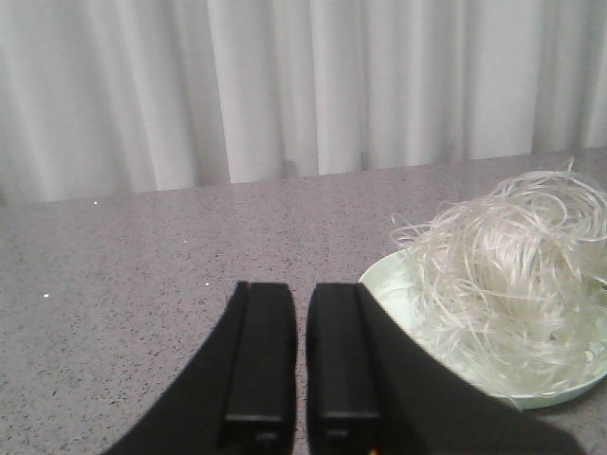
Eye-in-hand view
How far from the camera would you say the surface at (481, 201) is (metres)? 0.354 m.
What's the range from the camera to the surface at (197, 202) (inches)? 25.6 in.
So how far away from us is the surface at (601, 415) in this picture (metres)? 0.272 m.
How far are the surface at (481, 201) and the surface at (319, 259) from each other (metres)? 0.176 m.
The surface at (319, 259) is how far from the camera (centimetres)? 47.0 cm.
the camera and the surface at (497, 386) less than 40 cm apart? Yep.
